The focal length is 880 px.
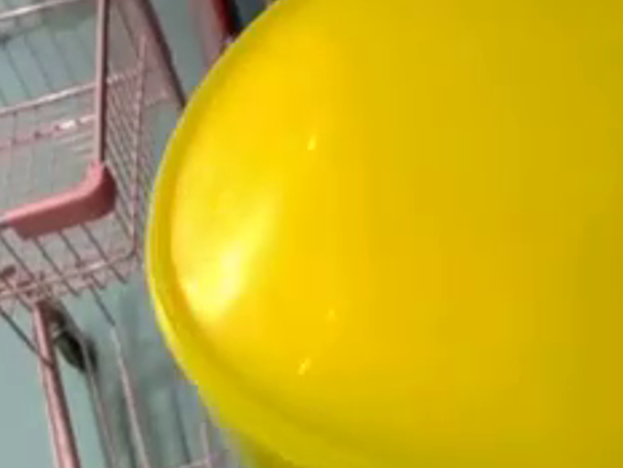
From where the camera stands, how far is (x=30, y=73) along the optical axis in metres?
2.30

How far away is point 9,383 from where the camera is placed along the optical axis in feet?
5.57

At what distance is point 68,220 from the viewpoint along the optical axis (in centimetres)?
78.2

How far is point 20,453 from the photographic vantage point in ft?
5.33

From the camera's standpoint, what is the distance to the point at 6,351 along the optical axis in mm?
1736
